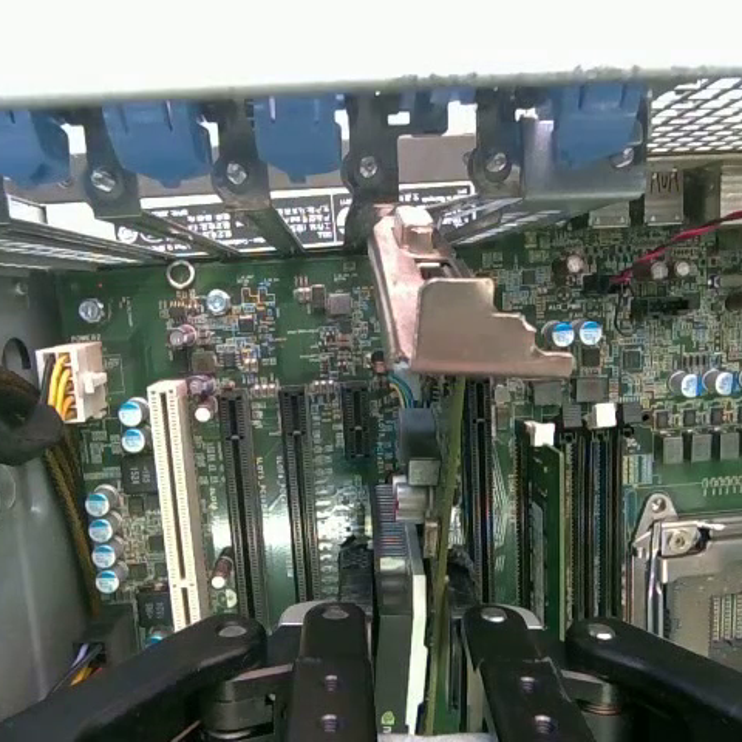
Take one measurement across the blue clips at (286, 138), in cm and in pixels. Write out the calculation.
Real size ≈ 1.2 cm
Opposite edges: (255, 140), (340, 137)
Size in the image = sqrt((340 - 255)^2 + (140 - 137)^2) = 85 px
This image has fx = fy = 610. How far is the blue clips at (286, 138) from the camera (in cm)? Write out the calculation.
Distance from the camera = focal length * real size / size in the image = 610 * 1.2 / 85 = 8.6 cm
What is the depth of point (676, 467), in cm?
21.9
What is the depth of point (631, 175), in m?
0.10
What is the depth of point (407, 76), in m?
0.05
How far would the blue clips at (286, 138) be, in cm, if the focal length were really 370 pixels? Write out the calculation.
Distance from the camera = focal length * real size / size in the image = 370 * 1.2 / 85 = 5.2 cm
